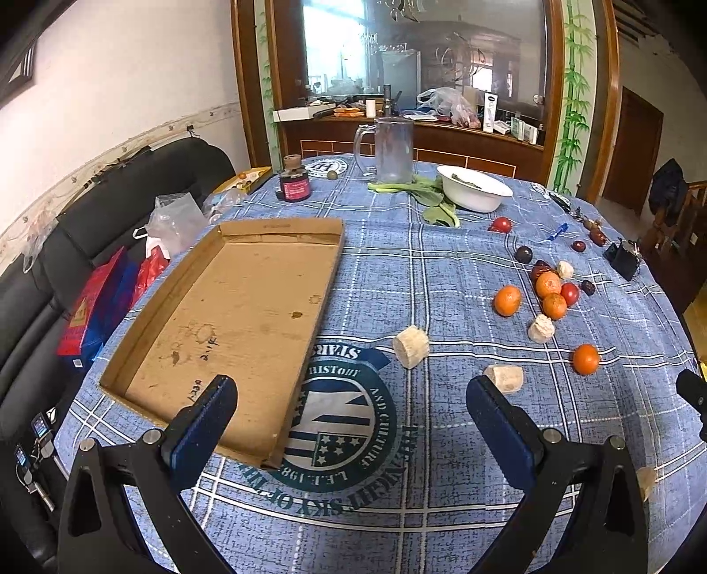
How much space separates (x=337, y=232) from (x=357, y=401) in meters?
0.23

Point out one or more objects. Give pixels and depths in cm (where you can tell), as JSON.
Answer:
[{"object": "glass mug", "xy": [391, 149]}, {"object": "shallow cardboard tray", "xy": [238, 318], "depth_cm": 27.7}, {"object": "small dark jar", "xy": [293, 184], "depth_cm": 47.6}]

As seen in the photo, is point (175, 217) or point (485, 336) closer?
point (485, 336)

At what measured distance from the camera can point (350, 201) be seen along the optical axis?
0.48 metres

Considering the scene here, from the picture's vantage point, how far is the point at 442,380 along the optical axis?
219 mm

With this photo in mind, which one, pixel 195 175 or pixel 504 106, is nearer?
pixel 504 106

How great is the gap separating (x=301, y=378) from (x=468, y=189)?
397mm

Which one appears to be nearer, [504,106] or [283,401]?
[283,401]

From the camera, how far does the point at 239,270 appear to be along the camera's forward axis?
0.34m

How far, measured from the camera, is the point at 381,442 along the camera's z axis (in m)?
0.18

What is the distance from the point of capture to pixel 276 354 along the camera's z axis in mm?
243

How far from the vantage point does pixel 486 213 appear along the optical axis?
0.45 meters

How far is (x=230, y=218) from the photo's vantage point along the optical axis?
17.65 inches

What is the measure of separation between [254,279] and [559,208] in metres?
0.65

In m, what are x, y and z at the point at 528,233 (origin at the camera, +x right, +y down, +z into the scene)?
(0.303, -0.109, 0.386)

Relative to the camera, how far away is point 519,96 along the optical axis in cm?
74.2

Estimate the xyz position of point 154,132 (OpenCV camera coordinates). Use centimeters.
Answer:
(-99.2, -82.4, 89.6)

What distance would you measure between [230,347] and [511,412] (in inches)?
9.76
